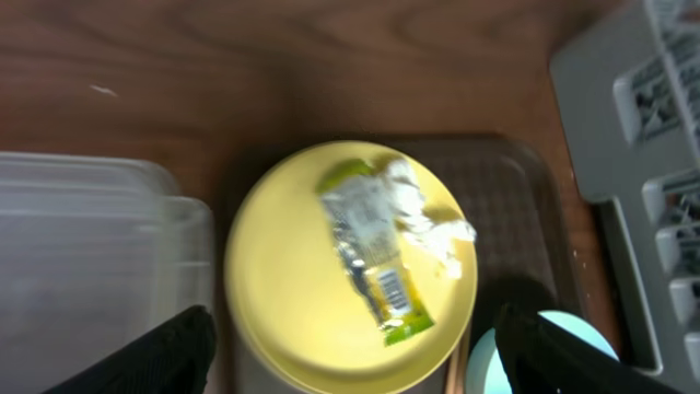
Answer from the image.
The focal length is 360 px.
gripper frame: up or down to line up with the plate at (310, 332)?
Move down.
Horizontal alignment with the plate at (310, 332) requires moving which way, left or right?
Left, judging by the image.
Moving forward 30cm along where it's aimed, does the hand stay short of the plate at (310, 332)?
No
